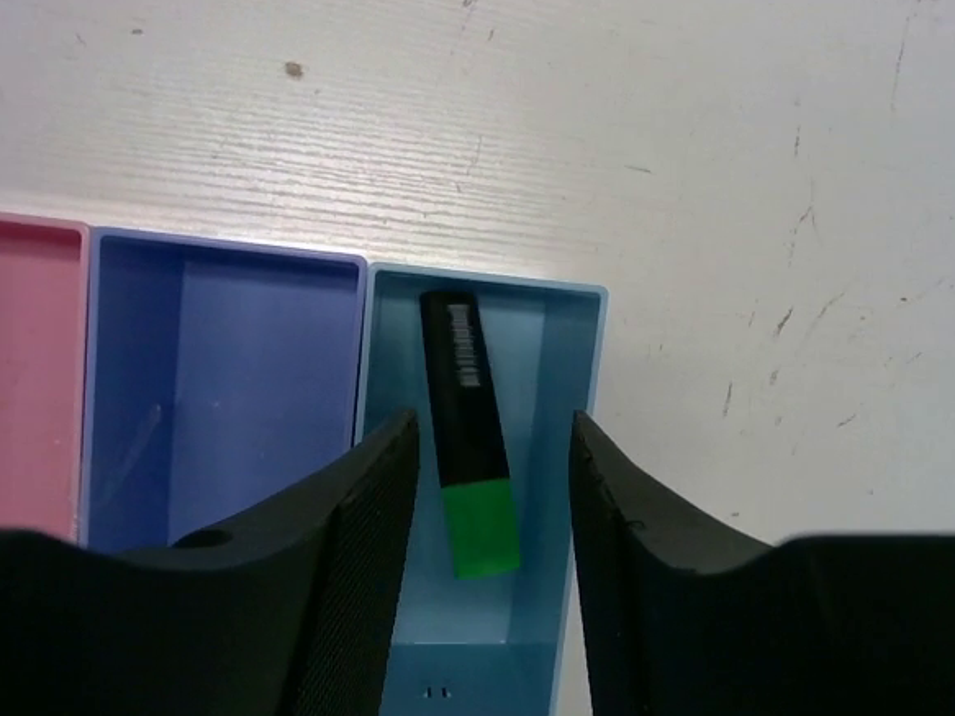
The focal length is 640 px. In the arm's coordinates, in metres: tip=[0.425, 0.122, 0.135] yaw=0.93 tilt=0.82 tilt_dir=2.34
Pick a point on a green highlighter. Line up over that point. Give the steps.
Green highlighter: pixel (466, 421)
Where the gripper would land: (457, 376)
Gap right in the picture ≈ 0.003 m
Gap up in the picture ≈ -0.018 m
Picture right, in the arm's axes = (cos(yaw), sin(yaw)) = (cos(0.93), sin(0.93)) = (0.598, 0.802)
Picture up, in the arm's axes = (-sin(yaw), cos(yaw)) = (-0.802, 0.598)
Move = gap right · picture right + gap up · picture up = 0.003 · (0.598, 0.802) + (-0.018) · (-0.802, 0.598) = (0.016, -0.008) m
New position = tip + move = (0.425, 0.122) + (0.016, -0.008) = (0.441, 0.114) m
Length of the move = √(0.016² + (-0.008)²) = 0.018 m
Lined up already (within 0.02 m)? 0.018 < 0.02, so yes
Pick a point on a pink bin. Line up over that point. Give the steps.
Pink bin: pixel (40, 253)
Where the gripper would land: (457, 376)
Gap right in the picture ≈ -0.150 m
Gap up in the picture ≈ 0.044 m
Picture right, in the arm's axes = (cos(yaw), sin(yaw)) = (cos(0.93), sin(0.93)) = (0.598, 0.802)
Picture up, in the arm's axes = (-sin(yaw), cos(yaw)) = (-0.802, 0.598)
Move = gap right · picture right + gap up · picture up = -0.150 · (0.598, 0.802) + 0.044 · (-0.802, 0.598) = (-0.125, -0.094) m
New position = tip + move = (0.425, 0.122) + (-0.125, -0.094) = (0.300, 0.028) m
Length of the move = √((-0.125)² + (-0.094)²) = 0.156 m
Lined up already (within 0.02 m)? 0.156 ≥ 0.02, so no
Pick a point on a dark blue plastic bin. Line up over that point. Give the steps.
Dark blue plastic bin: pixel (221, 353)
Where the gripper would land: (457, 376)
Gap right in the picture ≈ -0.090 m
Gap up in the picture ≈ 0.008 m
Picture right, in the arm's axes = (cos(yaw), sin(yaw)) = (cos(0.93), sin(0.93)) = (0.598, 0.802)
Picture up, in the arm's axes = (-sin(yaw), cos(yaw)) = (-0.802, 0.598)
Move = gap right · picture right + gap up · picture up = -0.090 · (0.598, 0.802) + 0.008 · (-0.802, 0.598) = (-0.060, -0.067) m
New position = tip + move = (0.425, 0.122) + (-0.060, -0.067) = (0.365, 0.055) m
Length of the move = √((-0.060)² + (-0.067)²) = 0.090 m
Lined up already (within 0.02 m)? 0.090 ≥ 0.02, so no
